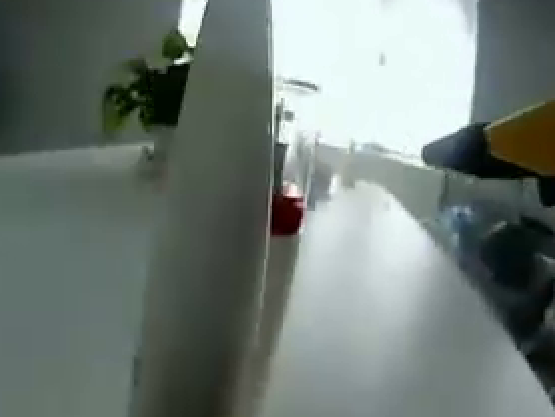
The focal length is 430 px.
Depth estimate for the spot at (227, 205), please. 3.3 in
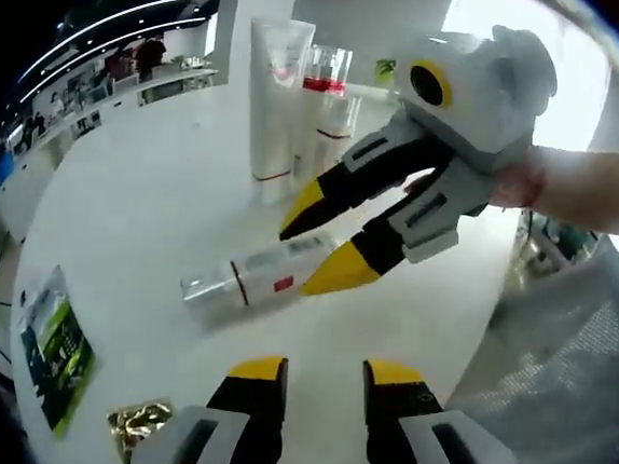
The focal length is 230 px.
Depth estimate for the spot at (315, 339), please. 5.7 in
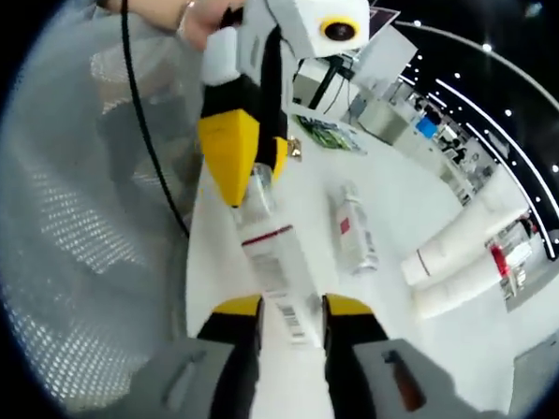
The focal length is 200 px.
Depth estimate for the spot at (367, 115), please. 123.6 in
